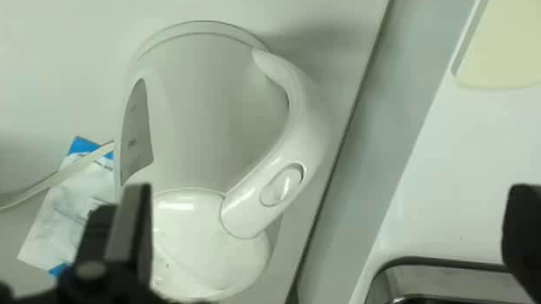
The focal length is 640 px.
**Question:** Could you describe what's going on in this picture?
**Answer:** A white plastic kettle with a rounded handle sits on a pale surface, with a blue-and-white packet and a white cord to its left. On the right, past a grey strip, is another white surface with a shiny metal-edged item at the bottom. Dark gripper fingers show at the lower left and right edges.

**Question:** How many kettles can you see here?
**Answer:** Just one.

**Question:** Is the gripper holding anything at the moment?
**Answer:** No, there doesn't seem to be anything held between its dark fingers.

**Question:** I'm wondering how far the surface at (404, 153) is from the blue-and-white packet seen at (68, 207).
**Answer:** about 39.5 centimeters

